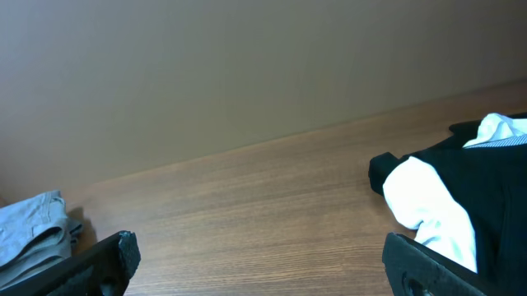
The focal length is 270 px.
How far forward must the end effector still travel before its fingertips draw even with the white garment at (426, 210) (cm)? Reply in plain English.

Only counting the approach direction, the white garment at (426, 210) is forward of the fingertip plane by 15.9 cm.

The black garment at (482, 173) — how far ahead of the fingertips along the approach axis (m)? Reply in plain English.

In the pointing direction, the distance still to close between the jaws and the black garment at (482, 173) is 0.208 m.

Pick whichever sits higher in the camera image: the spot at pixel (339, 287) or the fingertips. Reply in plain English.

The fingertips are higher in the camera image.

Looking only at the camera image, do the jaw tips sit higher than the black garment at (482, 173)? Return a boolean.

False.

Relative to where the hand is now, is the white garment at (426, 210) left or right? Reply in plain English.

Horizontally, the white garment at (426, 210) is offset from the gripper to the right.

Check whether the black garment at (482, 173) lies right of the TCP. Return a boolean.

True

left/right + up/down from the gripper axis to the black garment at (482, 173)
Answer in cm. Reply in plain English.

The in-plane displacement from the gripper axis to the black garment at (482, 173) amounts to 26.6 cm right and 9.1 cm down.

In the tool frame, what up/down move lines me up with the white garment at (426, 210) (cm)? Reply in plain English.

The gripper's vertical error to the white garment at (426, 210), expressed in its own frame, is 10.9 cm down.

